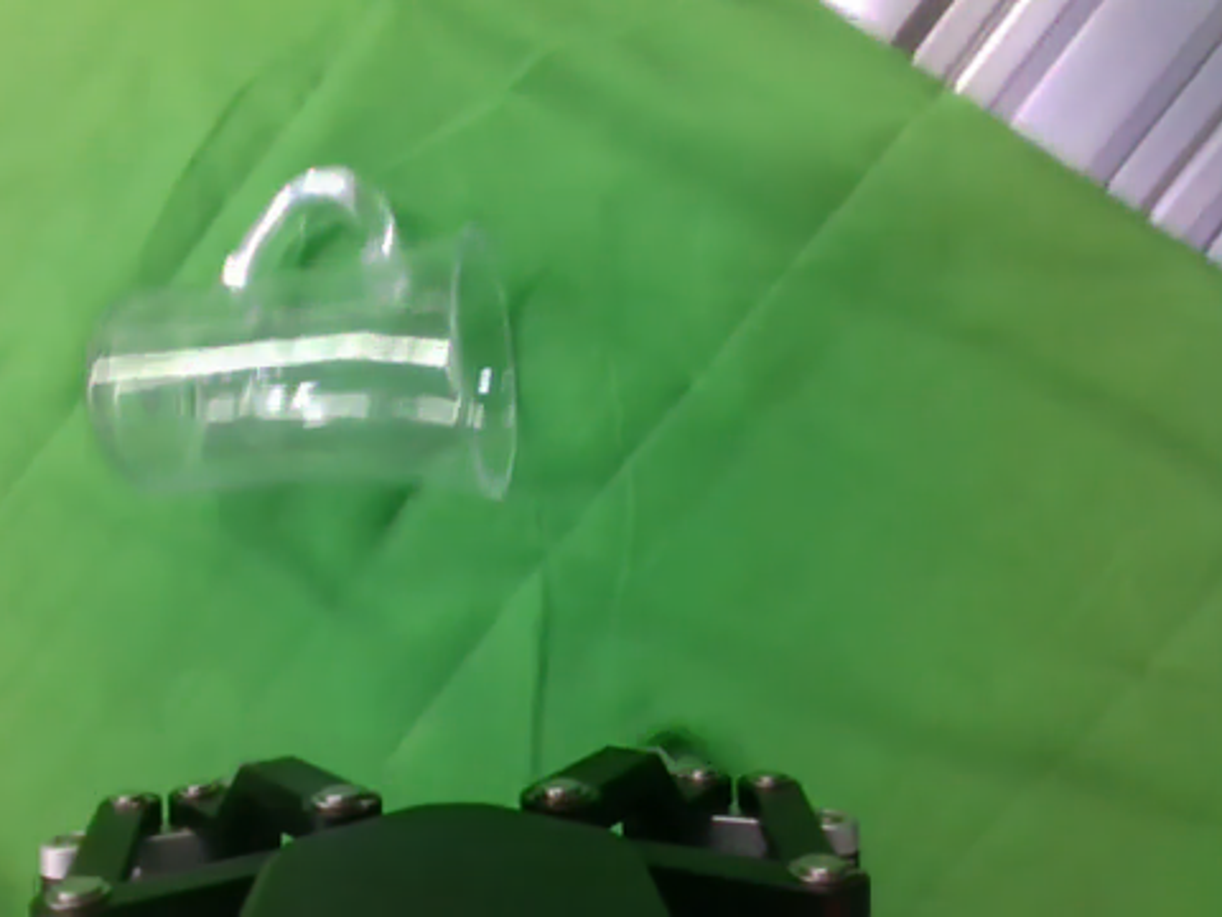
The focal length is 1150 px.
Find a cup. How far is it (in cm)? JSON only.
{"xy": [250, 368], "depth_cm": 40.7}
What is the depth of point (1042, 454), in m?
0.402
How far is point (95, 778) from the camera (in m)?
0.451
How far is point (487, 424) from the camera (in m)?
0.420
